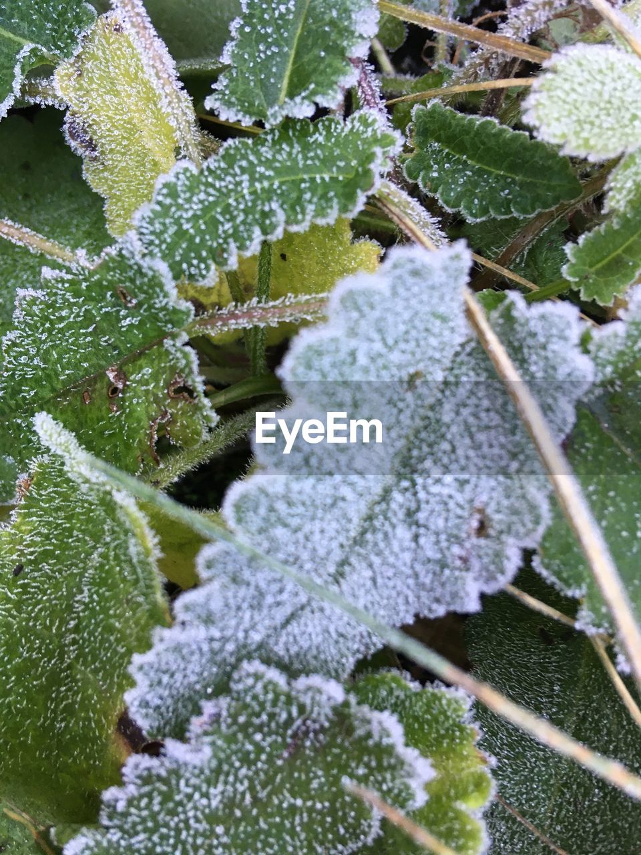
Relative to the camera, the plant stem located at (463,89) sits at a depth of 21 cm.
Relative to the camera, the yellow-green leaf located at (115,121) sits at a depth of 20 cm.
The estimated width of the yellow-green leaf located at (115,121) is 2 cm.
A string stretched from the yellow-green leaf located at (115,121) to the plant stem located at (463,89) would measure 6 cm.
